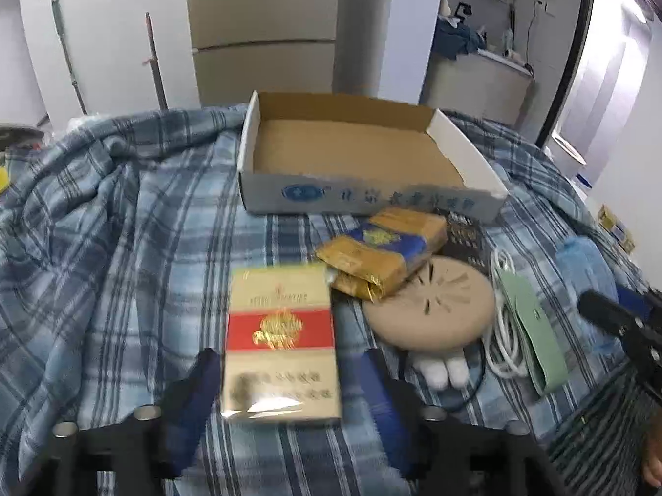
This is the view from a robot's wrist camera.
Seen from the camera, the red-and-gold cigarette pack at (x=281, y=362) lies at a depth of 13.8 cm.
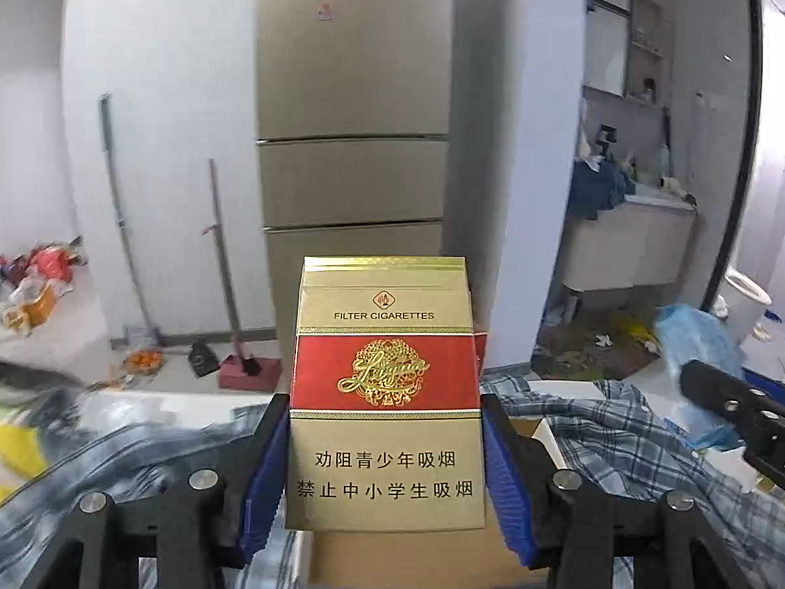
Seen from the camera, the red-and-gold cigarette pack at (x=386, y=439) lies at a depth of 10.4 cm.
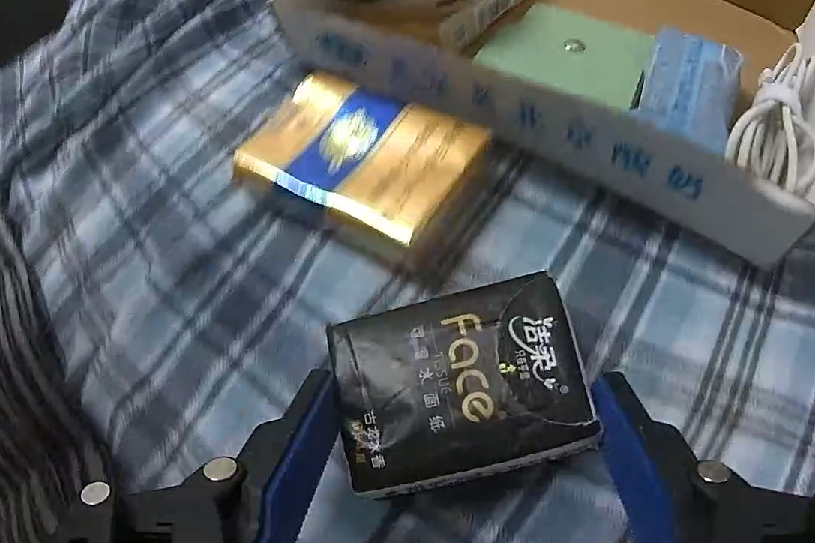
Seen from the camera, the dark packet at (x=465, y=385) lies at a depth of 10.9 cm.
